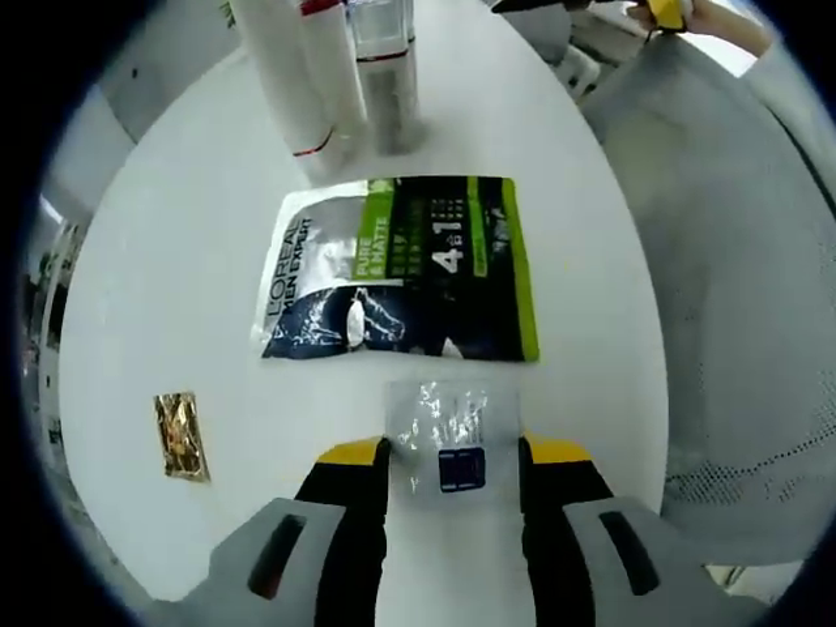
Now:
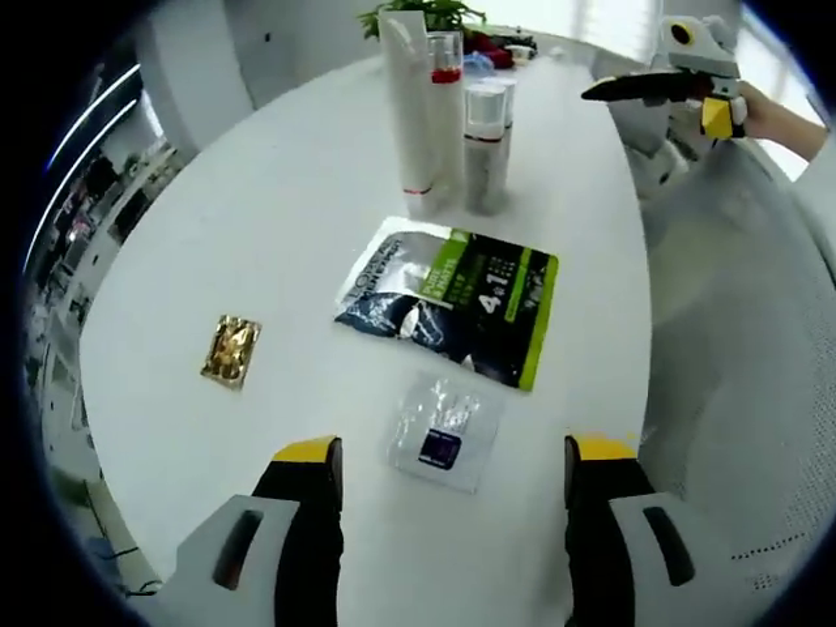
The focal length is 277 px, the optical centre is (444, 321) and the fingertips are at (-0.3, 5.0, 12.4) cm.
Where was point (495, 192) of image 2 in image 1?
[411, 123]
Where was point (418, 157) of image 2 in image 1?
[304, 110]
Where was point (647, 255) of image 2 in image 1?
[602, 150]
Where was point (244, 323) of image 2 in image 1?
[177, 397]
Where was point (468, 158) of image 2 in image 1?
[368, 89]
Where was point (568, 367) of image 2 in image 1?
[571, 312]
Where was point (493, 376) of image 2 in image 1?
[487, 356]
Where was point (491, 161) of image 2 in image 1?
[399, 83]
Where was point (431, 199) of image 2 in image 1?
[333, 154]
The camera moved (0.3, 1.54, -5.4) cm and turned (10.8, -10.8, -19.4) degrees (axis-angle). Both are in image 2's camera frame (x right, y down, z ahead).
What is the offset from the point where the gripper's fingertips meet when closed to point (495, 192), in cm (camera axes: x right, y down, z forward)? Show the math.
Same point in image 1: (411, 123)
Lens distortion: large, but it mostly cancels out here
Corrected for the turn = (411, 123) rotated by (-10.8, 10.8, 19.4) degrees = (517, 199)
Shift in x = 517 - 495 = 22 px
Pixels from centre = 517 - 444 = 73 px
Depth = (focal length * move right - pixels from centre * move ahead) / shift = (277 * 0.3 - 73 * (-5.4)) / 22 = (83.1 - (-394.2)) / 22 = 477.3 / 22 = 21.7 cm
Right of the camera ~ 4.4 cm
Down from the camera ~ -11.1 cm
From the fingertips = (right, down, depth) - fingertips = (4.4, -11.1, 21.7) - (-0.3, 5.0, 12.4) = (4.7, -16.1, 9.3) cm
If I closed now, would that point be between the fingertips? no
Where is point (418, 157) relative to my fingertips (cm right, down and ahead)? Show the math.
Same point in image 1: (304, 110)
Lens distortion: too large to triangulate
Depth ~ 18.6 cm
Right of the camera ~ -2.0 cm
Down from the camera ~ -12.7 cm
From the fingertips = (right, down, depth) - fingertips = (-2.0, -12.7, 18.6) - (-0.3, 5.0, 12.4) = (-1.7, -17.7, 6.2) cm
If I closed now, would that point be between the fingertips? no
